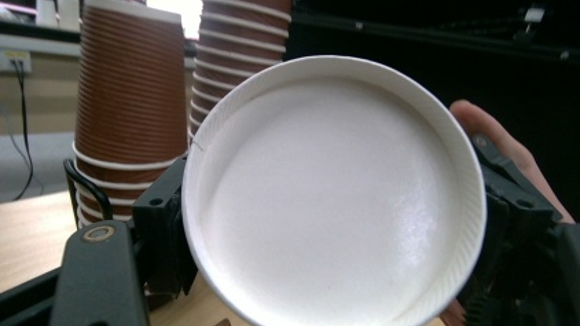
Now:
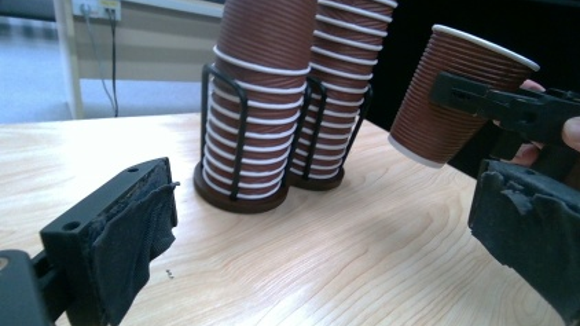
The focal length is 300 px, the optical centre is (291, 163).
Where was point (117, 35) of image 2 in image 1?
[27, 87]
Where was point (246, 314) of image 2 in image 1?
out of view
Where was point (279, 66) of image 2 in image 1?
[143, 161]
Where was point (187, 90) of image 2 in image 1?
hidden
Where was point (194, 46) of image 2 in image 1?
hidden
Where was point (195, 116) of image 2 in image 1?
hidden
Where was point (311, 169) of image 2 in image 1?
hidden
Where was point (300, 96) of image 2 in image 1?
hidden
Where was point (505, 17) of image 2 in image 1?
[411, 55]
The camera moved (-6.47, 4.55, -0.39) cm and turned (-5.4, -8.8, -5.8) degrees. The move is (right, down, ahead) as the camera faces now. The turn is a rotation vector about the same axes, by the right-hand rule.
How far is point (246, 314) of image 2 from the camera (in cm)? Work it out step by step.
Same point in image 1: out of view, so can't triangulate
Depth by eye: about 21.0 cm
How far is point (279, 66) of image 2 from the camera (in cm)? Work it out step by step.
Same point in image 1: (143, 161)
Lens distortion: small
With the camera's turn undone = (143, 161) rotated by (5.4, 8.8, 5.8) degrees = (198, 122)
Parallax in x = 198 - 279 = -81 px
Pixels from centre = 198 - 291 = -93 px
Depth = (focal length * move right - pixels from centre * move ahead) / parallax = (300 * (-6.47) - (-93) * (-0.39)) / (-81) = (-1941 - 36.27) / (-81) = -1977.27 / (-81) = 24.4 cm
